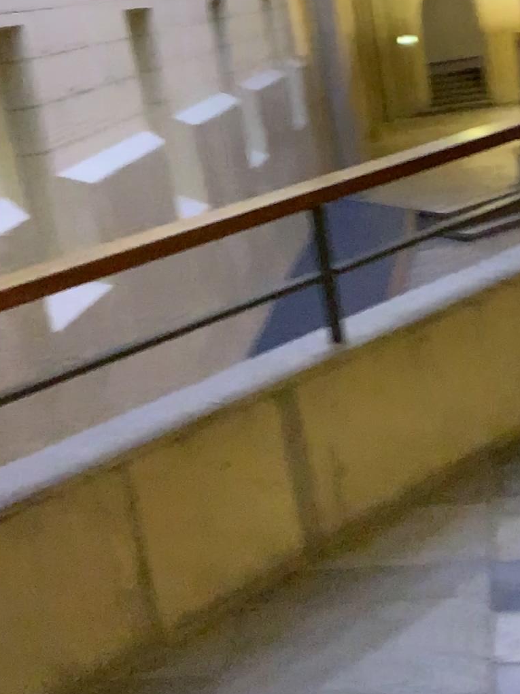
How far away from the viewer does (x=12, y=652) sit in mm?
2441

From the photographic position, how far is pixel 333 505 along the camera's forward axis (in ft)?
9.72

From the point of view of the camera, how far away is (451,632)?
245cm

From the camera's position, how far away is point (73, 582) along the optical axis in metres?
2.51

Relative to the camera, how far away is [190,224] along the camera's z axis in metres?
2.59

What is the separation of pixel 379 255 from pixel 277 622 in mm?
1222

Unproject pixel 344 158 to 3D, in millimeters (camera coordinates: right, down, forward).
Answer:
(246, -553, 3148)

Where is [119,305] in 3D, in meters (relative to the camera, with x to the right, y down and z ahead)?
(-0.32, -0.10, 2.54)

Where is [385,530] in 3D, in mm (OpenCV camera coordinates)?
(331, 481, 2924)

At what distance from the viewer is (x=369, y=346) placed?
117 inches

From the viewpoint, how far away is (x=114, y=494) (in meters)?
2.55

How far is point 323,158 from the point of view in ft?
10.3

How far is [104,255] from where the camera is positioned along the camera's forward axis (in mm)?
2456
